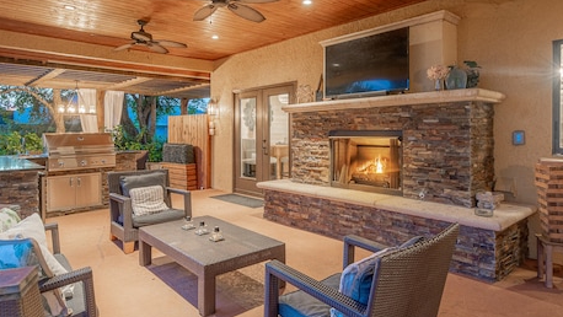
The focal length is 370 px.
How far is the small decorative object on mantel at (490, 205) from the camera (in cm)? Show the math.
Opposite edges: (475, 198), (504, 198)
True size ≈ 27.5 cm
Size in the image = 504 - 475 = 29 px
Depth = focal length · true size / size in the image = 370 · 27.5 / 29 = 350.9 cm
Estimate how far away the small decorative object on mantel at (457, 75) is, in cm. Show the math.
Opposite edges: (456, 65), (456, 89)
True size ≈ 25.7 cm
Size in the image = 89 - 65 = 24 px
Depth = focal length · true size / size in the image = 370 · 25.7 / 24 = 396.2 cm
